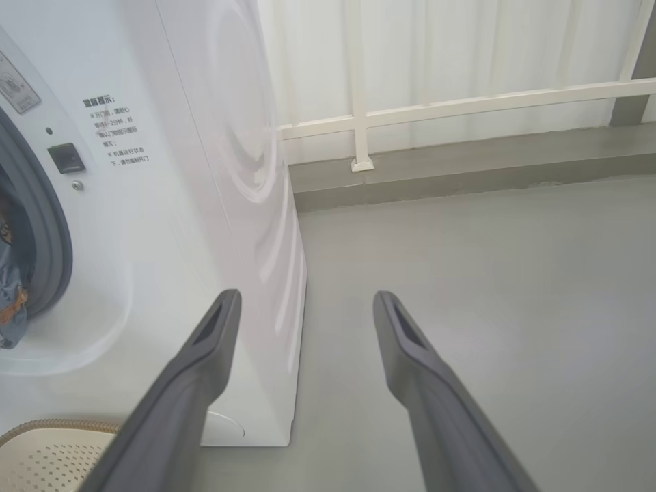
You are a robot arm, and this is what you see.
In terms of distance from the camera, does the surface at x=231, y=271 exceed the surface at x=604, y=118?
No.

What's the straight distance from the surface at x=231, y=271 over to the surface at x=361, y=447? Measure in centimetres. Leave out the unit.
34.4

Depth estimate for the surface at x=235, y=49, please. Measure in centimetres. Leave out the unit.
35.8

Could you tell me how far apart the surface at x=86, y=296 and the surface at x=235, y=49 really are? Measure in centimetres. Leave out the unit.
30.8

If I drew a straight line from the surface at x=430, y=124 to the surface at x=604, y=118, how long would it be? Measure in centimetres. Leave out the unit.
52.5

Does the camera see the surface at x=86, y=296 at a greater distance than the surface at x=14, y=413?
No.

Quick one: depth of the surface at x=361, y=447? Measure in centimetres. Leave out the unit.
47.8

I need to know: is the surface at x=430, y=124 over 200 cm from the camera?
No.

